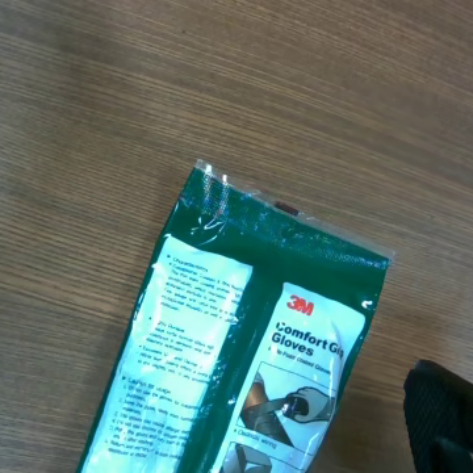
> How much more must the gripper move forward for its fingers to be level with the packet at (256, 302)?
127 mm ahead.
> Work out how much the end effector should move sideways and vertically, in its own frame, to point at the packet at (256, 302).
Move the gripper 41 mm right and 65 mm down.
